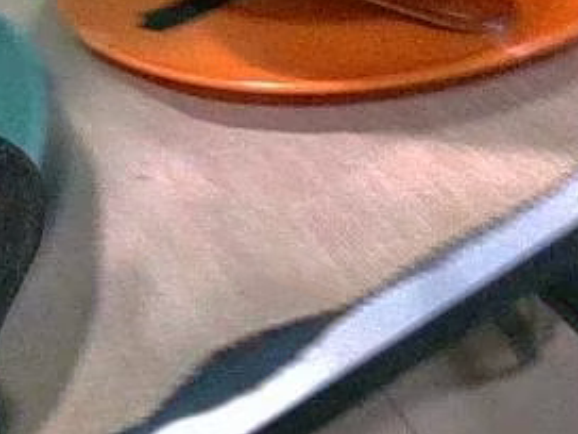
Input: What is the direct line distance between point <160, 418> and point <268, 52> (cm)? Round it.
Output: 12 centimetres
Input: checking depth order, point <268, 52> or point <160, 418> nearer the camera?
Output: point <160, 418>
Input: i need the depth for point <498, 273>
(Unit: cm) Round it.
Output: 21 centimetres
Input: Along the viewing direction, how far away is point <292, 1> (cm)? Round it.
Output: 28 centimetres
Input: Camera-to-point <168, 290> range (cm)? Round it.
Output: 22 centimetres
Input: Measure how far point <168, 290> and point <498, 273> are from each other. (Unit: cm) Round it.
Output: 8 centimetres
